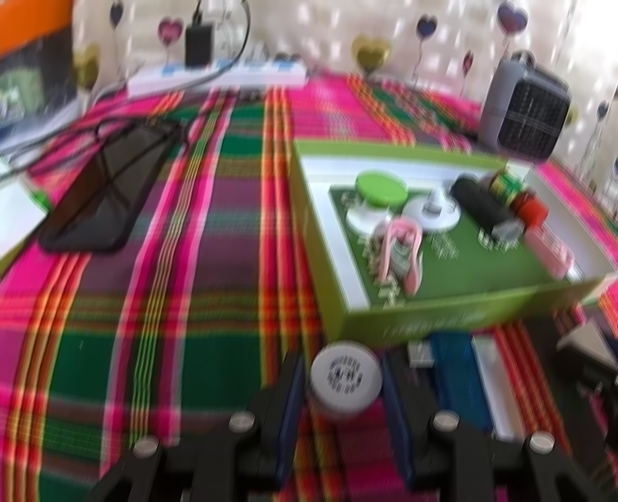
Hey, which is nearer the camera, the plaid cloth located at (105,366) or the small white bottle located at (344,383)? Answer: The small white bottle.
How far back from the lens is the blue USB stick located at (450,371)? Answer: Approx. 12.7 cm.
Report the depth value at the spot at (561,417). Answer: Approx. 12.0 cm.
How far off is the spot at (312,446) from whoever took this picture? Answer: Approx. 11.3 cm.
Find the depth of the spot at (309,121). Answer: Approx. 31.6 cm.
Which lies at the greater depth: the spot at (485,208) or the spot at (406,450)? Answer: The spot at (485,208).
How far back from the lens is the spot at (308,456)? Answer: Approx. 10.9 cm.
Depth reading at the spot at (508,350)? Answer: Approx. 15.2 cm.
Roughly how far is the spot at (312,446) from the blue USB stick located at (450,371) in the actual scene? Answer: Approx. 6.9 cm.
